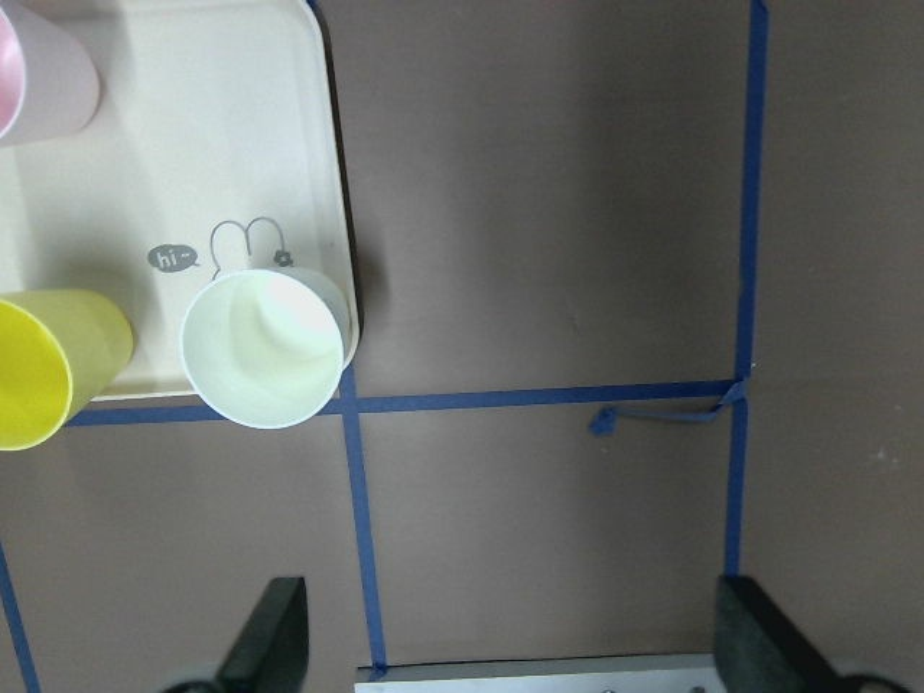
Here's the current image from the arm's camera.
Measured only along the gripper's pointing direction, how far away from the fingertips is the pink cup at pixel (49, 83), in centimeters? 15.9cm.
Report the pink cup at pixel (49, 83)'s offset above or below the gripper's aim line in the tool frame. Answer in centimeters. Up 16.1cm.
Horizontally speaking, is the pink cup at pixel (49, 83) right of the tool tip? no
